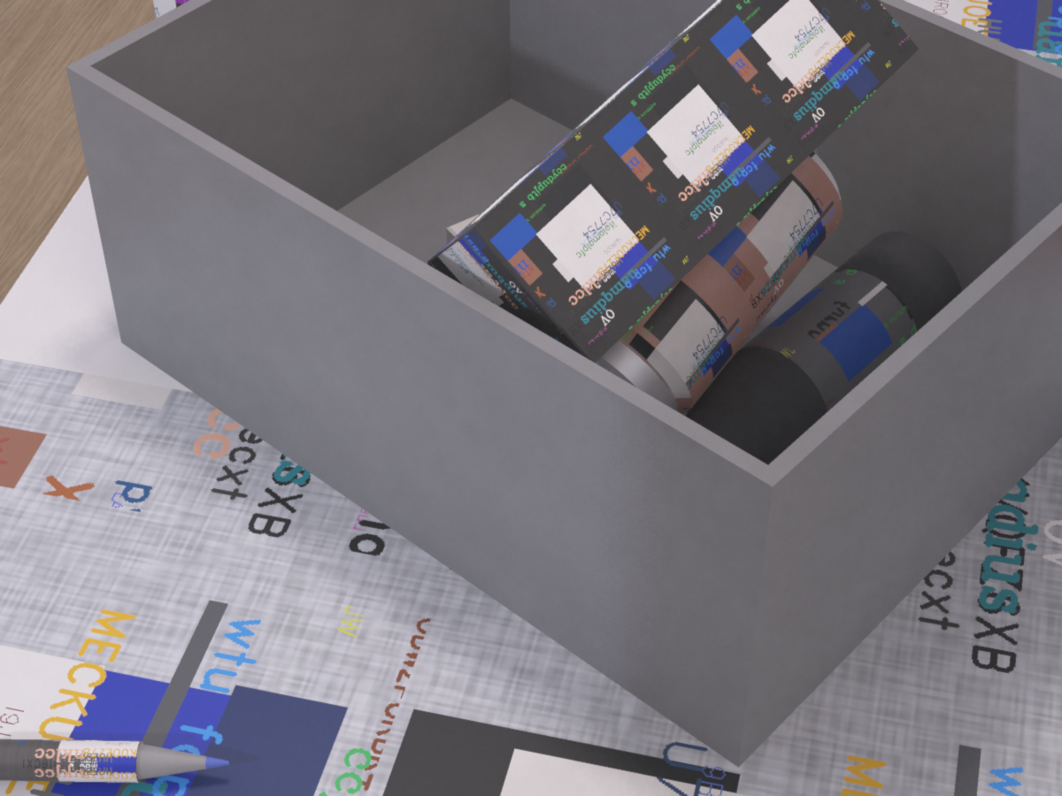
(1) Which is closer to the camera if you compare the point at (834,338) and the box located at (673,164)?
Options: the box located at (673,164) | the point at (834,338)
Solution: the box located at (673,164)
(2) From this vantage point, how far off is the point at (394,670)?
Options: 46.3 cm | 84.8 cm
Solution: 84.8 cm
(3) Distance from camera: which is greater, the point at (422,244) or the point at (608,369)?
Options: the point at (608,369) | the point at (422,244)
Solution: the point at (422,244)
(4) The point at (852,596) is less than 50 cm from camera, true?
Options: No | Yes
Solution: No
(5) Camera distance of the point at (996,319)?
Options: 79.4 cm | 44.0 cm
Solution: 79.4 cm
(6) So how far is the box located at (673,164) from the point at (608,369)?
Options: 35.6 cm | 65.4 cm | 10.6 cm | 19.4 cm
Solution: 10.6 cm
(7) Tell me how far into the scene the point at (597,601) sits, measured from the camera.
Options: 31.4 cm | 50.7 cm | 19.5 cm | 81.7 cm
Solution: 81.7 cm
